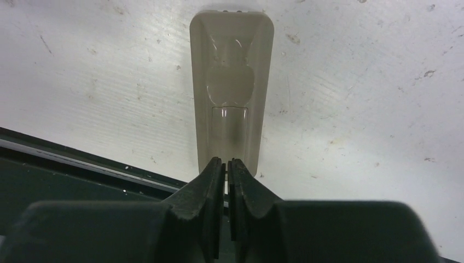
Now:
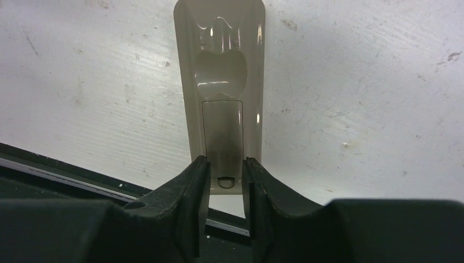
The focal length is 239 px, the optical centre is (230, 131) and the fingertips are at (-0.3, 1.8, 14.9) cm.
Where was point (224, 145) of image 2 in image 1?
[229, 143]
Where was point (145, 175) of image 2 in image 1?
[152, 161]
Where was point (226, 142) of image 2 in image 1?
[231, 141]
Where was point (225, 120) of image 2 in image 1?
[231, 123]
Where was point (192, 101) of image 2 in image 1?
[202, 105]
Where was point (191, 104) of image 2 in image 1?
[201, 108]
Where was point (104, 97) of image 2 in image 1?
[116, 94]
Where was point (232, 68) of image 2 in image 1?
[241, 80]
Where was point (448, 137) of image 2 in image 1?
[416, 137]
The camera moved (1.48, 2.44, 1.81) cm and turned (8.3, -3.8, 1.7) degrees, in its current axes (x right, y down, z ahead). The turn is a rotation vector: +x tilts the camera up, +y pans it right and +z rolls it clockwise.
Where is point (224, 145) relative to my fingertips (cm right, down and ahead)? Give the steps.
Match in image 1: (229, 143)
Lens distortion: small
With the camera's turn undone = (229, 143) rotated by (-8.3, 3.8, -1.7) degrees = (246, 178)
Shift in y = 178 - 145 = 33 px
Pixels from centre = 178 - 131 = 47 px
Depth = (focal length * move down - pixels from centre * move ahead) / shift = (239 * 2.44 - 47 * 1.81) / 33 = (583.16 - 85.07) / 33 = 498.09 / 33 = 15.1 cm
Right of the camera = (x - centre x) * depth / focal length = (224 - 230) * 15.1 / 239 = -0.4 cm
Down from the camera = (y - centre y) * depth / focal length = (145 - 131) * 15.1 / 239 = 0.9 cm
Offset = (right, down, depth) - fingertips = (-0.4, 0.9, 15.1) - (-0.3, 1.8, 14.9) = (-0.1, -0.9, 0.2) cm
If I closed now, would that point be between the fingertips? maybe
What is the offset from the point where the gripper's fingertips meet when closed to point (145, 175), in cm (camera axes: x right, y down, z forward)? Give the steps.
Match in image 1: (152, 161)
Lens distortion: small
With the camera's turn undone = (152, 161) rotated by (-8.3, 3.8, -1.7) degrees = (169, 198)
Shift in x = 169 - 145 = 24 px
Pixels from centre = 169 - 230 = -61 px
Depth = (focal length * move right - pixels from centre * move ahead) / shift = (239 * 1.48 - (-61) * 1.81) / 24 = (353.72 - (-110.41)) / 24 = 464.13 / 24 = 19.3 cm
Right of the camera = (x - centre x) * depth / focal length = (145 - 230) * 19.3 / 239 = -6.9 cm
Down from the camera = (y - centre y) * depth / focal length = (175 - 131) * 19.3 / 239 = 3.6 cm
Offset = (right, down, depth) - fingertips = (-6.9, 3.6, 19.3) - (-0.3, 1.8, 14.9) = (-6.6, 1.8, 4.4) cm
If I closed now, would that point be between the fingertips? no
